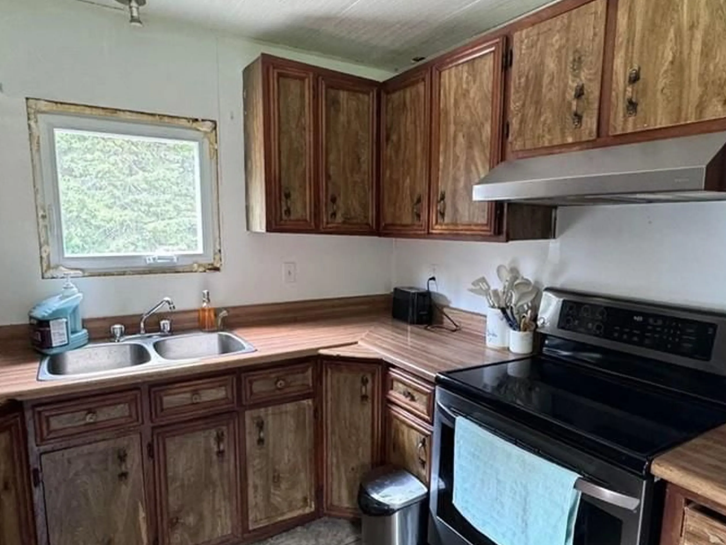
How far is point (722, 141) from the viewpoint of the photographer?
121cm

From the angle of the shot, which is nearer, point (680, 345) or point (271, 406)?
point (680, 345)

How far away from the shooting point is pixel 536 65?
1751 mm

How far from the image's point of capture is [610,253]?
1880 mm

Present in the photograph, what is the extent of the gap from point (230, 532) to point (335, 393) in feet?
2.41

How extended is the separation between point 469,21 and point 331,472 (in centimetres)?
221

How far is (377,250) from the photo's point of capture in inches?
118

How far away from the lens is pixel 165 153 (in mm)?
2401

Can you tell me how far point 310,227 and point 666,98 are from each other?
1.58 metres

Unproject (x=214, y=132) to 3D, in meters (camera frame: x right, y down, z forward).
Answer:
(-0.75, -0.70, 2.48)

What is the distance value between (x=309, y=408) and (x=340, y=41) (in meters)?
1.85

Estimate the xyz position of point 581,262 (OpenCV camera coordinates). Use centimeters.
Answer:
(92, -4, 199)

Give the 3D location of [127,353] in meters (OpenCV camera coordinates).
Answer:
(-1.06, 0.37, 2.19)

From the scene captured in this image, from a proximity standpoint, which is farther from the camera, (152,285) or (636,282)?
(152,285)

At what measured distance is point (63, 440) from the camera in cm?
170

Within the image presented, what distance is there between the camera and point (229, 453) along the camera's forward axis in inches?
79.2

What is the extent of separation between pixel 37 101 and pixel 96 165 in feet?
1.05

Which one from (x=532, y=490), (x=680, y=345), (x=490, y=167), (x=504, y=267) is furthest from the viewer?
(x=504, y=267)

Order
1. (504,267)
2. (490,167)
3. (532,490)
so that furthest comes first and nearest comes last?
1. (504,267)
2. (490,167)
3. (532,490)

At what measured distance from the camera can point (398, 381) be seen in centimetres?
201

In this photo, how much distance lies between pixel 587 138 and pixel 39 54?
221 centimetres

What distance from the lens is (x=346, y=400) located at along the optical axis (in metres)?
2.17
